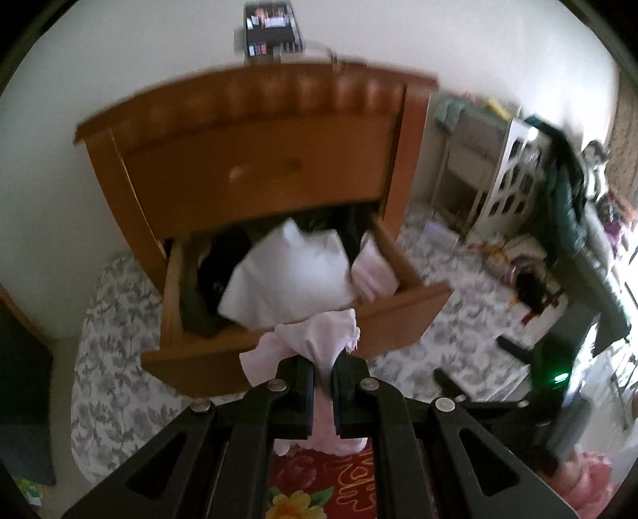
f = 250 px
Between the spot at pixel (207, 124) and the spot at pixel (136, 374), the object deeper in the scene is the spot at pixel (136, 374).
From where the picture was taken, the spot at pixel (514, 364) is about 437mm away.
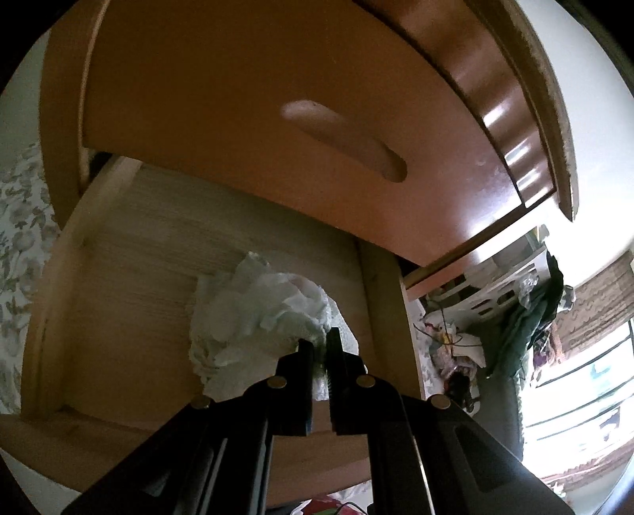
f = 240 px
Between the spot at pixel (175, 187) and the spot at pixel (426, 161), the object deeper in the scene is the spot at pixel (175, 187).
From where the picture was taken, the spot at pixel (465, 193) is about 164mm away.
